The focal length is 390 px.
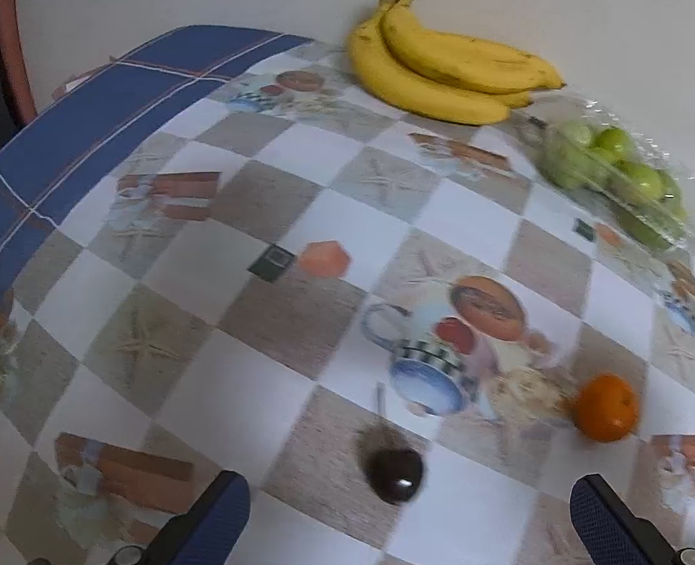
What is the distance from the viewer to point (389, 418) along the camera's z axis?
18.6 centimetres

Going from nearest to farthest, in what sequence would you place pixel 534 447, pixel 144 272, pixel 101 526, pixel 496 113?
pixel 101 526
pixel 534 447
pixel 144 272
pixel 496 113

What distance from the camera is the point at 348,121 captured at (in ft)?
1.062

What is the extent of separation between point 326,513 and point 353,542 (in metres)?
0.019

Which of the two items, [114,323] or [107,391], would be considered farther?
[114,323]

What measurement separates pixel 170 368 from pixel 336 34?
17.27 inches

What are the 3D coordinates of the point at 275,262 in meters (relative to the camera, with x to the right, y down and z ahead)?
(-0.044, -0.013, 0.234)

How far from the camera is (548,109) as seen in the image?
37.2cm

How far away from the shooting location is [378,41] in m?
0.328

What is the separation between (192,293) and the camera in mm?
219

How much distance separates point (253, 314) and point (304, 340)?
0.110 feet

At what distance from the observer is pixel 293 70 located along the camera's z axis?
14.89 inches

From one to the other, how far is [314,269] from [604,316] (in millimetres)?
204

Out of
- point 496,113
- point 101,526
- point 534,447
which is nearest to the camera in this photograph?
point 101,526

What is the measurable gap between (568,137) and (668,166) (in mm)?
170

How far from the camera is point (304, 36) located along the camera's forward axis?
44.5cm

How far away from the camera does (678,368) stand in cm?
21.4

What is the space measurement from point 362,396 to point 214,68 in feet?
1.322

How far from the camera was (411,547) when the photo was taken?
14.9 centimetres

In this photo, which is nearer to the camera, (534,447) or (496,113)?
(534,447)

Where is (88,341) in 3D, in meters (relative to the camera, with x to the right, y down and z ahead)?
(-0.160, 0.026, 0.197)

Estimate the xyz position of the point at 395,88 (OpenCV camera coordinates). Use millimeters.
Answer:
(37, -185, 331)

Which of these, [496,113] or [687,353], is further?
[496,113]
